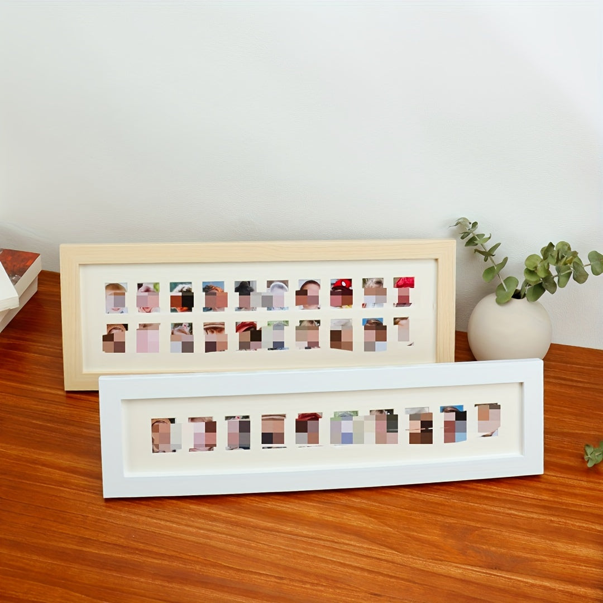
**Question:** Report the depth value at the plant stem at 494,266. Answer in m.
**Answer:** 1.218 m.

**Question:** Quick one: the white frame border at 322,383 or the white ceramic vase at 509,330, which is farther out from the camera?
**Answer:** The white ceramic vase.

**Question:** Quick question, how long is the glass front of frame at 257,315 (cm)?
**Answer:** 40.0 cm.

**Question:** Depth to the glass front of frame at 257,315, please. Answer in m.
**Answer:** 1.186 m.

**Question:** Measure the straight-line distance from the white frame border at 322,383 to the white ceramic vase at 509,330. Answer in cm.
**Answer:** 27.8 cm.

